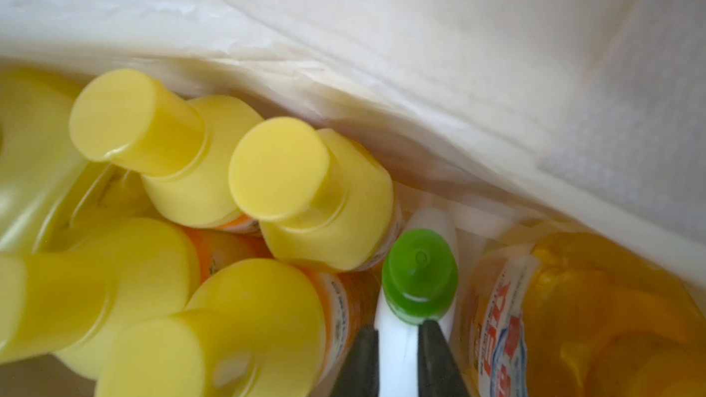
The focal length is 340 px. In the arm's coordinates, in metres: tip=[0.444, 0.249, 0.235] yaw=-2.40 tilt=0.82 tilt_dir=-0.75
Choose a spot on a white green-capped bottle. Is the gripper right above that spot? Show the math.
White green-capped bottle: pixel (399, 371)
Going straight down, the gripper lands at: (407, 327)
Gap right in the picture: about -0.004 m
Gap up in the picture: about -0.016 m
Picture right, in the arm's axes = (cos(yaw), sin(yaw)) = (cos(-2.40), sin(-2.40)) = (-0.737, -0.675)
Picture up, in the arm's axes = (-sin(yaw), cos(yaw)) = (0.675, -0.737)
Move = gap right * picture right + gap up * picture up = -0.004 * (-0.737, -0.675) + (-0.016) * (0.675, -0.737) = (-0.008, 0.014) m
Goal = tip + move = (0.444, 0.249) + (-0.008, 0.014) = (0.436, 0.263) m
Distance to move = sqrt((-0.008)^2 + 0.014^2) = 0.016 m
Lined up (within 0.02 m)? 0.016 < 0.02, so yes
